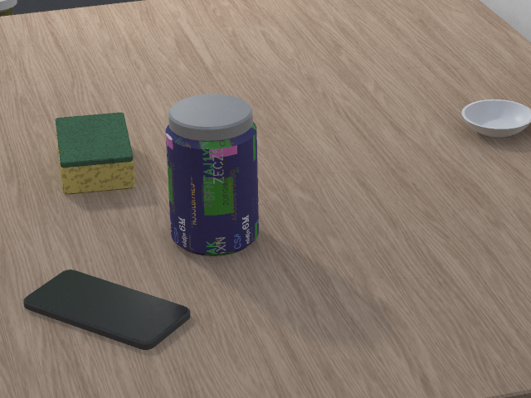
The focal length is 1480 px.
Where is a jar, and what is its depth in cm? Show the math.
Location: (212, 174)
Opposite edges: (210, 94), (213, 255)
Size in the image = √((213 - 210)² + (255 - 94)²) = 161 px
True size ≈ 15.2 cm
Distance from the camera = focal length · true size / size in the image = 1480 · 15.2 / 161 = 139.7 cm
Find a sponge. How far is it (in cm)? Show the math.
Location: (94, 153)
Opposite edges: (59, 156), (131, 149)
Size in the image = √((131 - 59)² + (156 - 149)²) = 72 px
True size ≈ 7.4 cm
Distance from the camera = focal length · true size / size in the image = 1480 · 7.4 / 72 = 152.1 cm
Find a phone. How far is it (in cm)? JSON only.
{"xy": [108, 309], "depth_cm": 130.0}
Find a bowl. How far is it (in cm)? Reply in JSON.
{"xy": [497, 117], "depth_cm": 165.4}
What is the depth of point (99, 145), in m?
1.531
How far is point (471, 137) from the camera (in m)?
1.620
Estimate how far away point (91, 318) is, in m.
1.287
